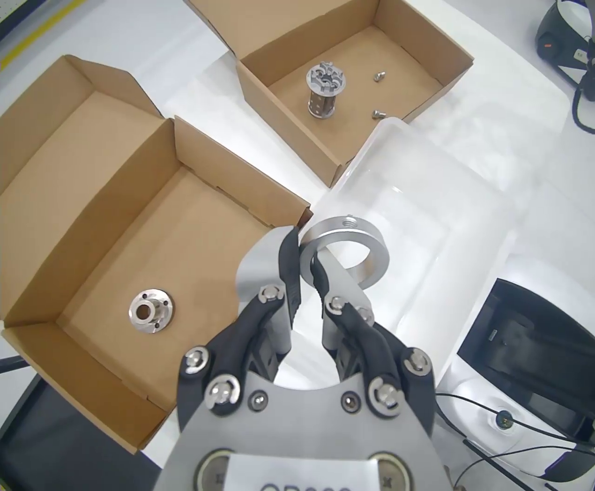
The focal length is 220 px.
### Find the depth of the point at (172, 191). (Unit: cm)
33.0 centimeters

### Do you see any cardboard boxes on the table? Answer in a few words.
Yes, there are.

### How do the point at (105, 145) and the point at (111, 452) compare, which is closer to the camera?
the point at (105, 145)

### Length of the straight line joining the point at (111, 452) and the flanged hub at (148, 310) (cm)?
42.3 centimeters

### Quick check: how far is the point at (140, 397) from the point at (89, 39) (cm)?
157.6 centimeters

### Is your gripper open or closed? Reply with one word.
Closed

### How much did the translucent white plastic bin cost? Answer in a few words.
Can't tell from the photo.

